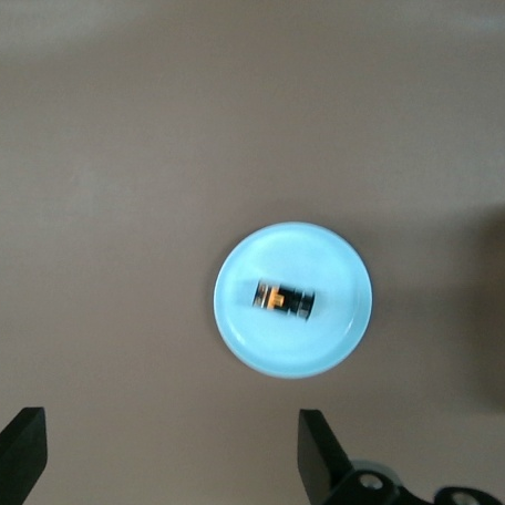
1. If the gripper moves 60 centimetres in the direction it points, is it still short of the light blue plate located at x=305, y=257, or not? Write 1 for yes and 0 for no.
0
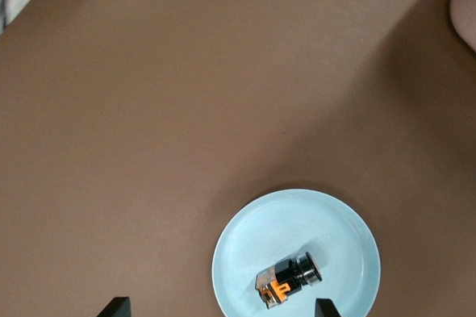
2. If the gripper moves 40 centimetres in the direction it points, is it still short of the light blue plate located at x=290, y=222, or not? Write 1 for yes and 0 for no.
0
